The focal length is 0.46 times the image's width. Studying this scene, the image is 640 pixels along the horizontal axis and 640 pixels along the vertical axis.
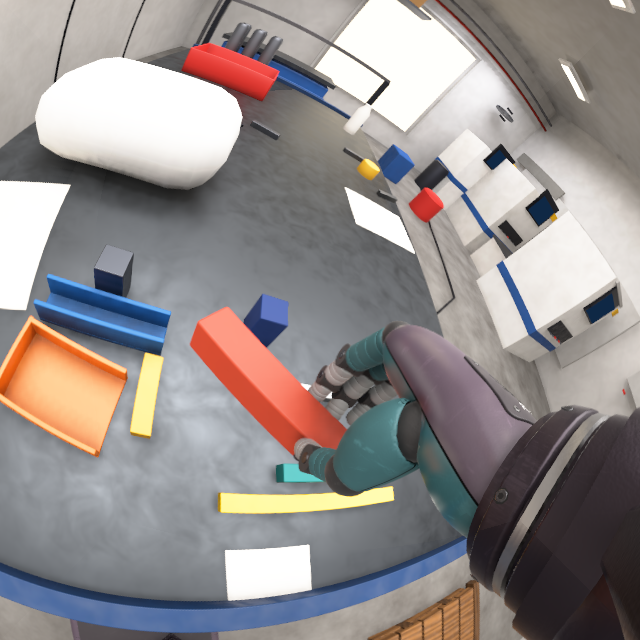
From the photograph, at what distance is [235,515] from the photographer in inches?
13.95

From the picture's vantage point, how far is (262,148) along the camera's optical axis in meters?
0.929

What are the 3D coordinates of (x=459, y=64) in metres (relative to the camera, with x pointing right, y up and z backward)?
(2.969, 5.438, -4.073)

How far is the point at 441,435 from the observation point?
75 mm

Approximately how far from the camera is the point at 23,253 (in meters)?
0.320

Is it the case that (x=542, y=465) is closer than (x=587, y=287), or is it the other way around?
(x=542, y=465)

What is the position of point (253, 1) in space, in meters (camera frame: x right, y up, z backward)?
(-1.242, 5.948, -3.049)

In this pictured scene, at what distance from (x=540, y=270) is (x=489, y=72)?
16.107 feet

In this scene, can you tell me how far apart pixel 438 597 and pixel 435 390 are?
228.4cm

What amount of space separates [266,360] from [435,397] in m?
0.131

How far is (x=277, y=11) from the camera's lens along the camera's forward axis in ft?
10.826

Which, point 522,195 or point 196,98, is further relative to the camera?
point 522,195

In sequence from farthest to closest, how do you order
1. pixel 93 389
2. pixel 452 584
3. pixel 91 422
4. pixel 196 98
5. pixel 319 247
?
pixel 452 584, pixel 319 247, pixel 196 98, pixel 93 389, pixel 91 422

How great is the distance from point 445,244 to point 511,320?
5.279 feet

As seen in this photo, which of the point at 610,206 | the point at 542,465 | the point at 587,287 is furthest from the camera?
the point at 610,206

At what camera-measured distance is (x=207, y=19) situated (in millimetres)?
3217

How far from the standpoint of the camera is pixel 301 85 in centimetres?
191.8

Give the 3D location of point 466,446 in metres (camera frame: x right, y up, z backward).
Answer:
(0.039, -0.034, -0.067)

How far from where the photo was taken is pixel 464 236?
5158mm

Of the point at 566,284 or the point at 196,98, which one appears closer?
the point at 196,98

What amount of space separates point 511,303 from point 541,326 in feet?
2.084

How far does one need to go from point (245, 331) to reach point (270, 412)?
5.9 cm

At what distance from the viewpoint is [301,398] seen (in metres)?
0.191
